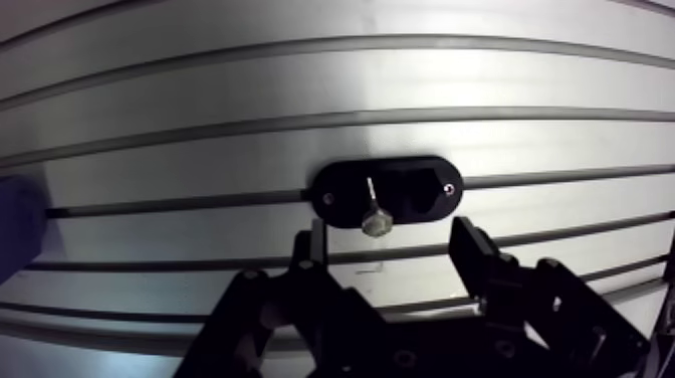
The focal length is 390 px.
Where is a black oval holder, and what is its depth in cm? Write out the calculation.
Location: (422, 191)
Edges: (307, 197), (463, 186)
Apparent size = sqrt((463 - 307)**2 + (197 - 186)**2) = 156 px
Real size ~ 10.7 cm
Depth = focal length * real size / apparent size = 390 * 10.7 / 156 = 26.8 cm
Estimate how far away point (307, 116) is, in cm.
25.4
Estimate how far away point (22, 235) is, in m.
0.25
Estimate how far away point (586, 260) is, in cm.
28.5
